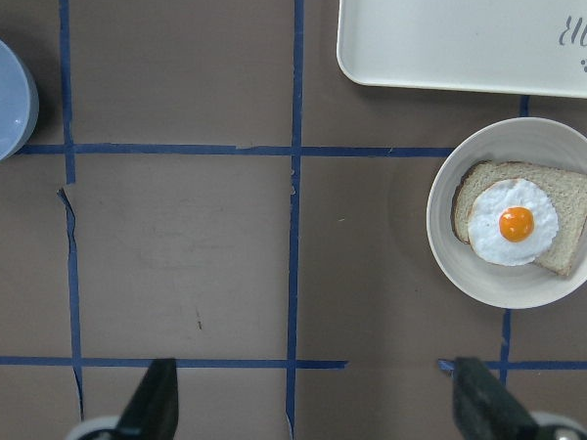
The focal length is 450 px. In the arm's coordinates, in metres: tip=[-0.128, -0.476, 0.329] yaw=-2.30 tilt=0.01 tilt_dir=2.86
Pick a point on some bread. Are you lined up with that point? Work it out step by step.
Bread: pixel (564, 186)
Where the gripper would land: (287, 224)
Offset right in the picture ≈ 0.288 m
Offset up in the picture ≈ 0.043 m
Picture right, in the arm's axes = (cos(yaw), sin(yaw)) = (cos(-2.30), sin(-2.30)) = (-0.666, -0.746)
Picture up, in the arm's axes = (-sin(yaw), cos(yaw)) = (0.746, -0.666)
Move = offset right × picture right + offset up × picture up = 0.288 × (-0.666, -0.746) + 0.043 × (0.746, -0.666) = (-0.160, -0.243) m
Goal = tip + move = (-0.128, -0.476) + (-0.160, -0.243) = (-0.288, -0.719) m
Length of the move = √((-0.160)² + (-0.243)²) = 0.291 m
Lined up (within 0.02 m)? 0.291 ≥ 0.02, so no
